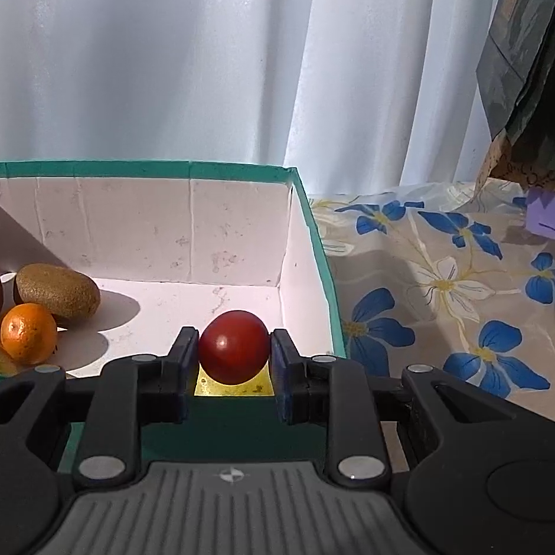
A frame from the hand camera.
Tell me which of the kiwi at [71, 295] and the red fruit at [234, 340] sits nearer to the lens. The closer one is the red fruit.
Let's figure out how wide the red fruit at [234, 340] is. 23 mm or so.
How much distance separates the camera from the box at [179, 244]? It's roughly 348 mm from the lens.
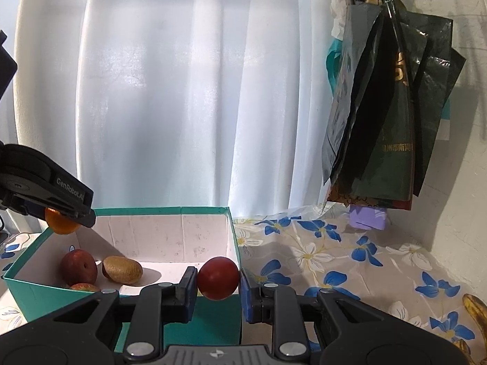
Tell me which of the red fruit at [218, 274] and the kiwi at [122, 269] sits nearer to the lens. The closer one is the red fruit.
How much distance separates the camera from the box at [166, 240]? It's roughly 435 mm from the lens.
